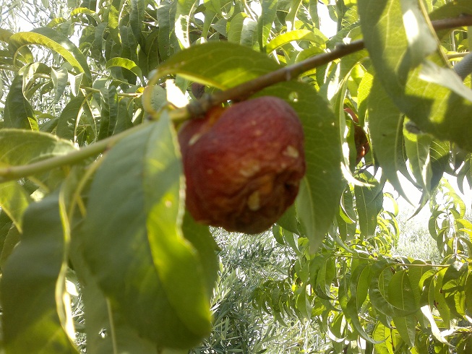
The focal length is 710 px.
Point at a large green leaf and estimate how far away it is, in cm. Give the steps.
Position in the image: (147, 241)
Edges: (128, 137), (167, 345)
Size in pixels = √((167 - 128)² + (345 - 137)²) = 212 px
Actual size ≈ 7.2 cm
Distance from the camera = focal length · actual size / size in pixels = 710 · 7.2 / 212 = 24.1 cm
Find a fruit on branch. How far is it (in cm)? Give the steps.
Position in the image: (243, 164)
Edges: (212, 225), (277, 99)
Size in pixels = √((277 - 212)² + (225 - 99)²) = 142 px
Actual size ≈ 5.4 cm
Distance from the camera = focal length · actual size / size in pixels = 710 · 5.4 / 142 = 27.0 cm
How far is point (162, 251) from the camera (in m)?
0.237
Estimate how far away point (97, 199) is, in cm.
24.2
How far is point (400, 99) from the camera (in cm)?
30.3
